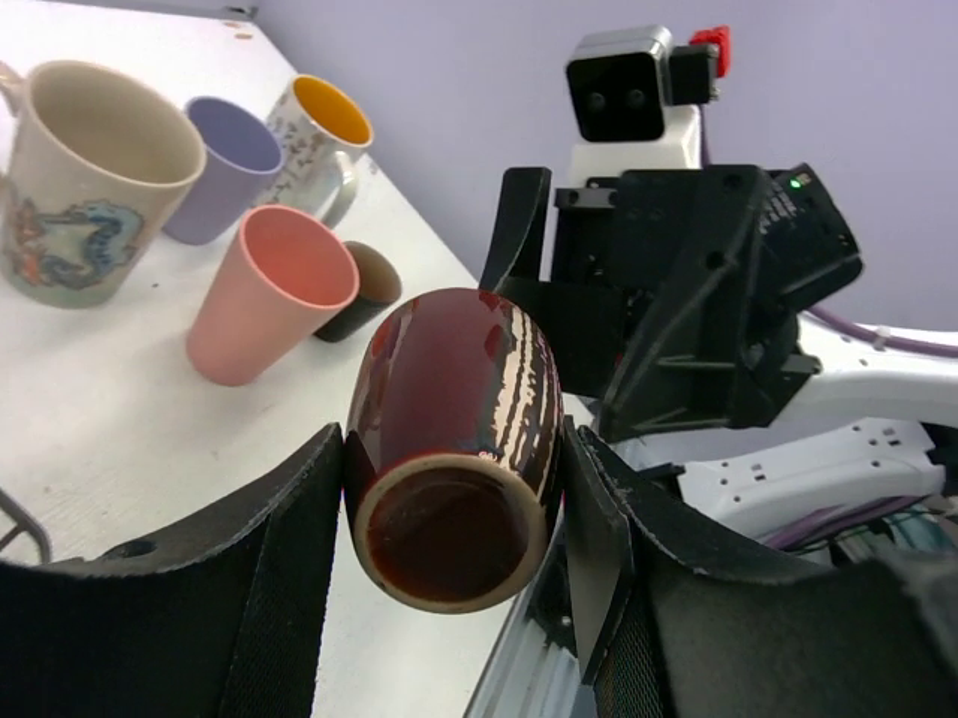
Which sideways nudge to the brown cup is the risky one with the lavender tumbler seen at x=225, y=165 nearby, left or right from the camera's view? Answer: Left
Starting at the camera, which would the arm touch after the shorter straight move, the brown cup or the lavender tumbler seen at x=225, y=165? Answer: The brown cup
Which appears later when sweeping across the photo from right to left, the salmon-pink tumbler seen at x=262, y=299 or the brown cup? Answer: The salmon-pink tumbler
